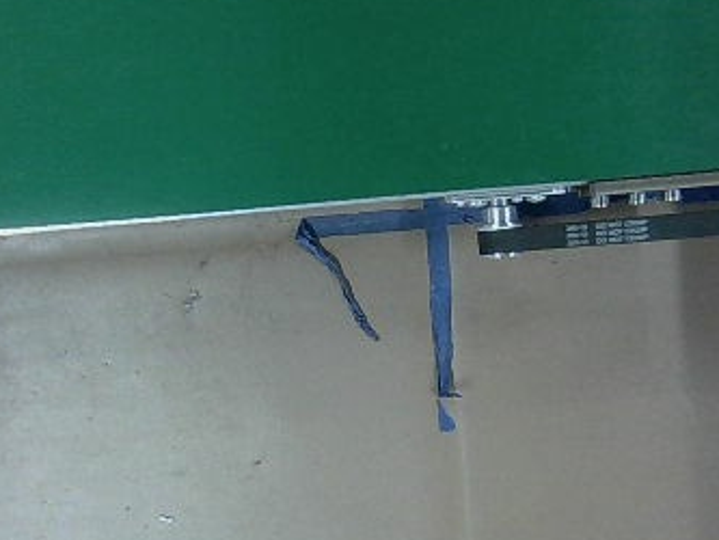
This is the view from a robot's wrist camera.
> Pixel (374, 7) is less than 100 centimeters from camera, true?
Yes
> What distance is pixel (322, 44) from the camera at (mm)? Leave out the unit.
400
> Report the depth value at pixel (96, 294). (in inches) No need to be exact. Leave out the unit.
19
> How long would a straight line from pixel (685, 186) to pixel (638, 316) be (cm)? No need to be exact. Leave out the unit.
10
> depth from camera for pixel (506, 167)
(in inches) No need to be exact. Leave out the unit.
16
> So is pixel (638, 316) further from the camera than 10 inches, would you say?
Yes
